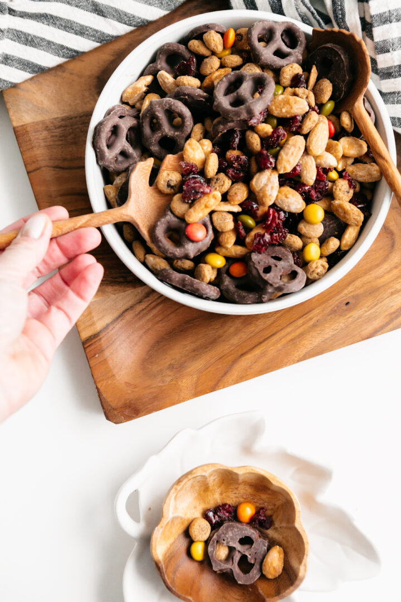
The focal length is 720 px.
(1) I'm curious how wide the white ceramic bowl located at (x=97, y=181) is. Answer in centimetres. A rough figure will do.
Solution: approximately 24 centimetres
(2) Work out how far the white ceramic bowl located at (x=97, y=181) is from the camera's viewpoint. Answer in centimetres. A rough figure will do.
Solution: approximately 56 centimetres
